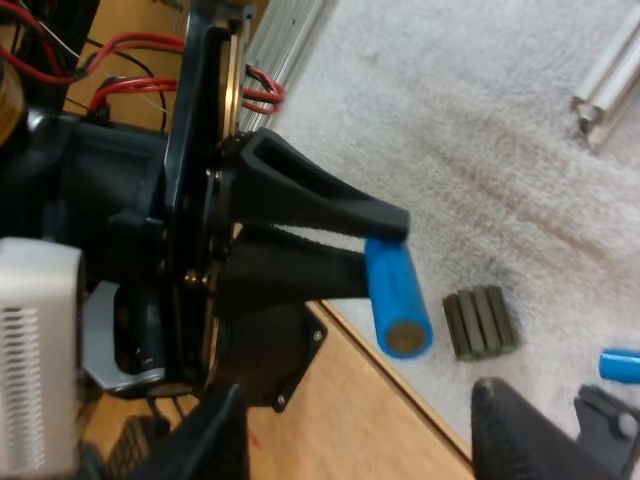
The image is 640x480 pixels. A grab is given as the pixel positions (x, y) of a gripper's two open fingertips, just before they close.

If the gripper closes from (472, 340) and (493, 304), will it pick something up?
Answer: No

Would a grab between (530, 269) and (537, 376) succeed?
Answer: No

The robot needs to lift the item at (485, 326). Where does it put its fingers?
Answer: [[449, 336], [533, 313]]

